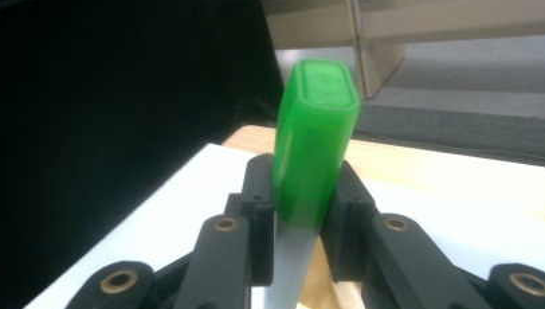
(1) Estimate, in the real 3D scene, the distance from point (151, 199) to point (212, 183). (Unit: m) Leave out the unit.
Solution: 0.115
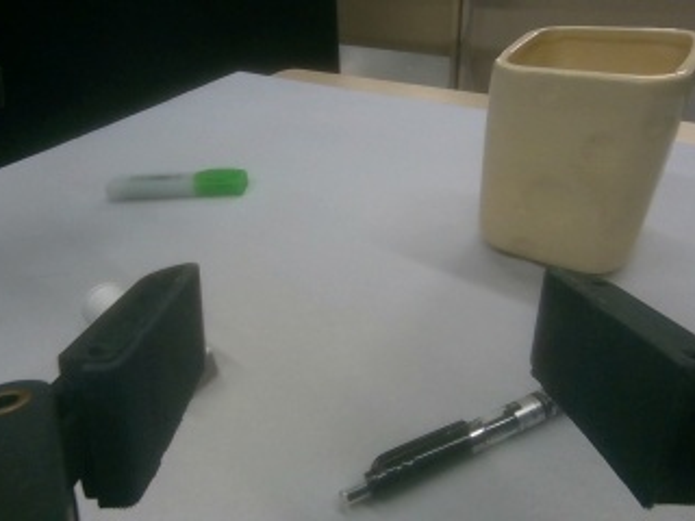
(2) Estimate, in the real 3D scene, the distance from point (563, 383) to point (242, 417). (Unit: m) Leave out the unit.
Solution: 0.160
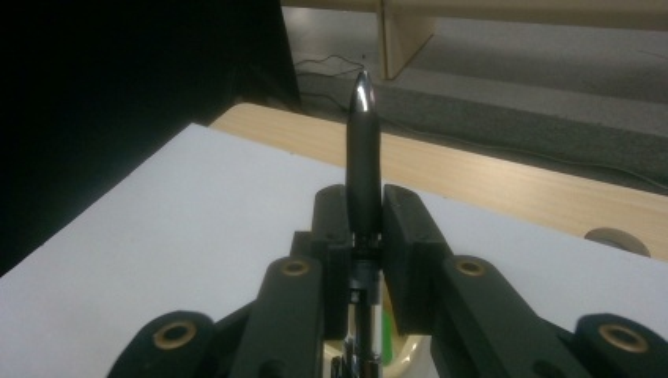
(3) Estimate, in the real 3D scene, the distance from point (65, 181) to point (353, 46). (Unit: m) Leave out the unit.
Solution: 1.720
